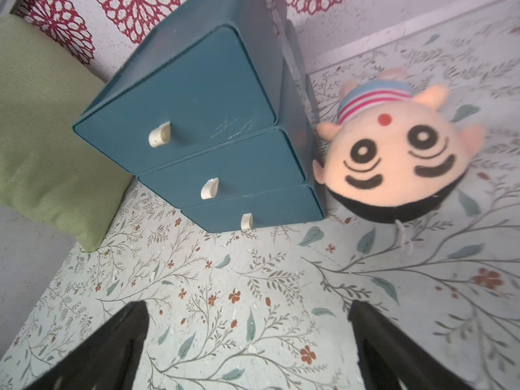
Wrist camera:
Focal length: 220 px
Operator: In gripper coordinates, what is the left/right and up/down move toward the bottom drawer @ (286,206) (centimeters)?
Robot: right by 4, down by 4
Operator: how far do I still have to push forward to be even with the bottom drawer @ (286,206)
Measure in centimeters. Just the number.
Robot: 16
